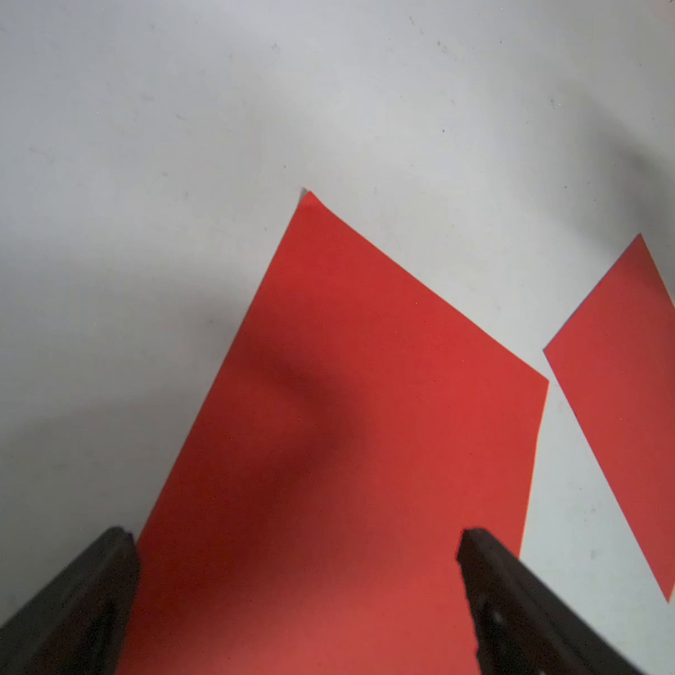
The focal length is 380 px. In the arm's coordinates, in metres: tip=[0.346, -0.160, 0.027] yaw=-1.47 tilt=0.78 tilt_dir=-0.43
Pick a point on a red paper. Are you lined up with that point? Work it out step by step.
Red paper: at (621, 355)
Where the gripper would land if it went straight down: (269, 523)
Gap right in the picture ~ 0.209 m
Gap up in the picture ~ 0.057 m
Picture right, in the arm's axes = (cos(yaw), sin(yaw)) = (cos(-1.47), sin(-1.47)) = (0.101, -0.995)
Picture up, in the arm's axes = (-sin(yaw), cos(yaw)) = (0.995, 0.101)
Move = gap right * picture right + gap up * picture up = 0.209 * (0.101, -0.995) + 0.057 * (0.995, 0.101) = (0.078, -0.202) m
Target = tip + move = (0.346, -0.160) + (0.078, -0.202) = (0.424, -0.362) m
Length of the move = sqrt(0.078**2 + (-0.202)**2) = 0.217 m
Lined up (within 0.02 m)? 0.217 >= 0.02, so no
